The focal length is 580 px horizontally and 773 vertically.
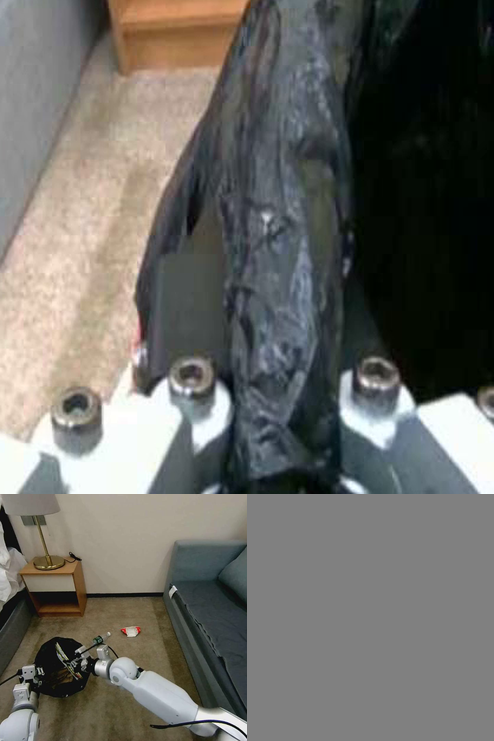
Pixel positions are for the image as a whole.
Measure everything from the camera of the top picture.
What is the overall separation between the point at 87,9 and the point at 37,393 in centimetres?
57.7

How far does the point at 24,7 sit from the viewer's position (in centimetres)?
74.5

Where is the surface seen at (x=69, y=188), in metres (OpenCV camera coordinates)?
(-0.239, -0.059, 0.760)

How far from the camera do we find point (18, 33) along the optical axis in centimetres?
72.6

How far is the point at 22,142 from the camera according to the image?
2.377 ft

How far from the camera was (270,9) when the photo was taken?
0.409 feet

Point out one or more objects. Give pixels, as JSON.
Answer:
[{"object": "black bag", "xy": [283, 210]}]

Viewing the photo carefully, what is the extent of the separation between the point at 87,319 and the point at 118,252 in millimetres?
84

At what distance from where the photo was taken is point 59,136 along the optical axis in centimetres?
83.7

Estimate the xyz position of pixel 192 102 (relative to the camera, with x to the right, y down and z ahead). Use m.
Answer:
(-0.083, -0.163, 0.863)

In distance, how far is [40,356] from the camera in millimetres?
595

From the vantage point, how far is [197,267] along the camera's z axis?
0.373 feet

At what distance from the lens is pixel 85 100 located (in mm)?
899
